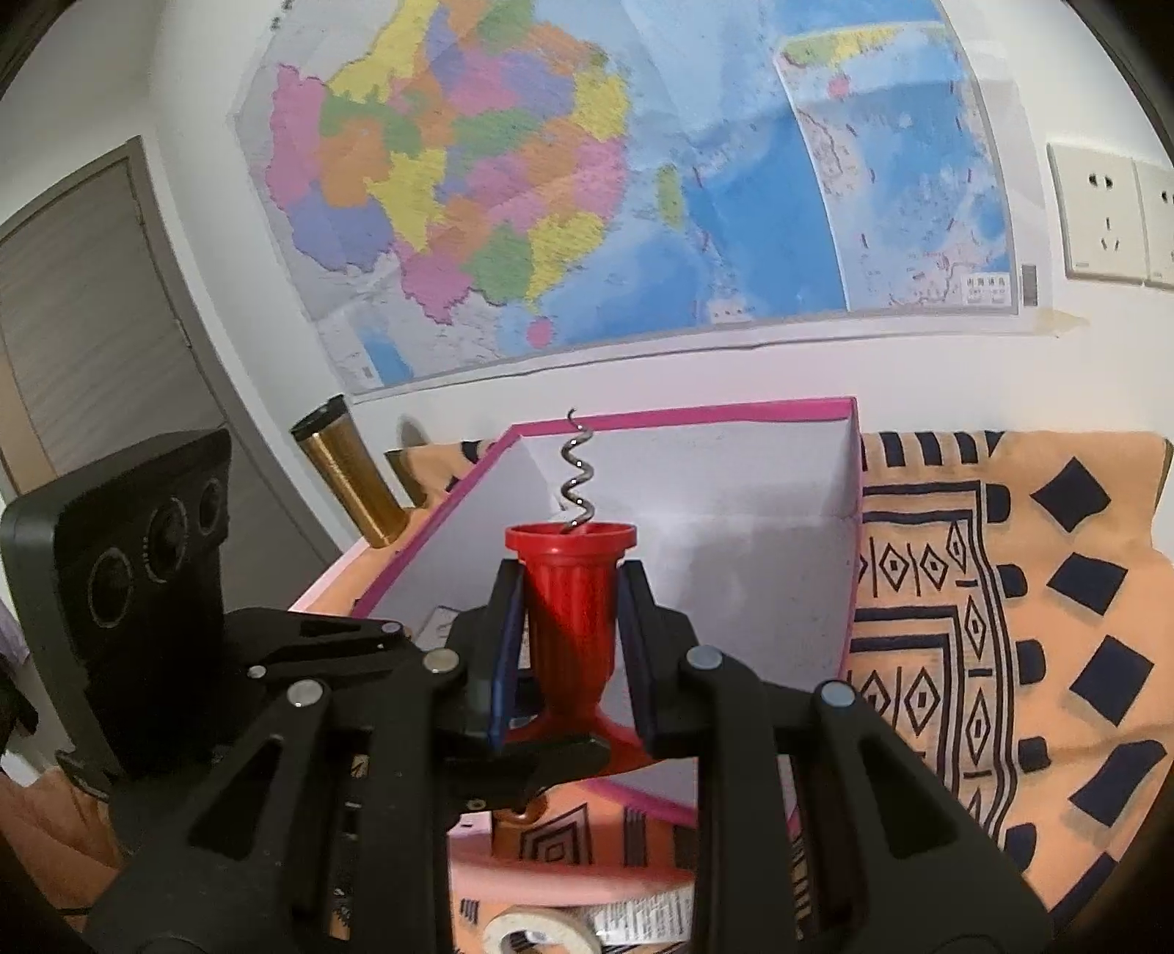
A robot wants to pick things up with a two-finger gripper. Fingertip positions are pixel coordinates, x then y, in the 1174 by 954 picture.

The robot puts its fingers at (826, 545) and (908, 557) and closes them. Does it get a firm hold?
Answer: No

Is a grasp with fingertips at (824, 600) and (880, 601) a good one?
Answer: Yes

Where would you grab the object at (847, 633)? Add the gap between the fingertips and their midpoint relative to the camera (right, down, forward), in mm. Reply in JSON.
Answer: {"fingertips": [[825, 613], [875, 617]], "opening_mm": 26, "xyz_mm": [133, 73, 174]}

